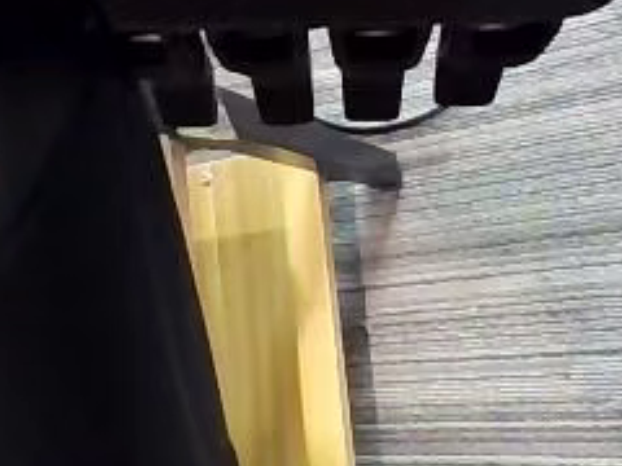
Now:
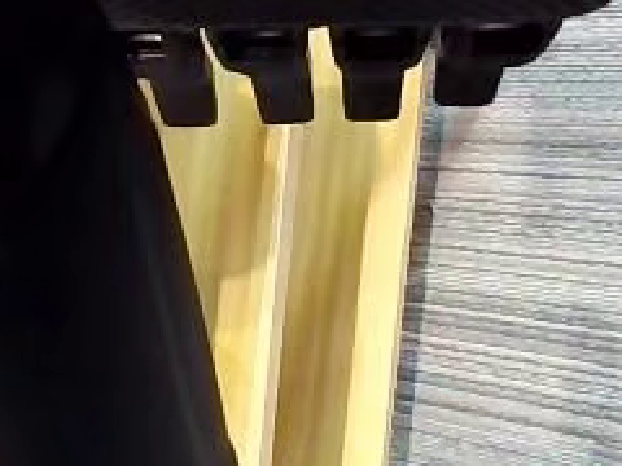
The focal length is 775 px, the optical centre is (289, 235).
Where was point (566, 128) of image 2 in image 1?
[473, 230]
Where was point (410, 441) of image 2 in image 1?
out of view
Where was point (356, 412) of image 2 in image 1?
out of view
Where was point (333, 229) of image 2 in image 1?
[267, 374]
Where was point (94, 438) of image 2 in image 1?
on the gripper
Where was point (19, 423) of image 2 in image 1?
on the gripper
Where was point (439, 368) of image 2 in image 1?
out of view
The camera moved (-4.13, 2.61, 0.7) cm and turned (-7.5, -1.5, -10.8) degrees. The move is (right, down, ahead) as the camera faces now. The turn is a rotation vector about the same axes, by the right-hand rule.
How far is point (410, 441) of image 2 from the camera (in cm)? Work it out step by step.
Same point in image 1: out of view, so can't triangulate
Estimated depth ≈ 62.1 cm
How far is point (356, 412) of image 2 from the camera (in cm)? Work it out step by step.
Same point in image 1: out of view, so can't triangulate
Estimated depth ≈ 53.2 cm
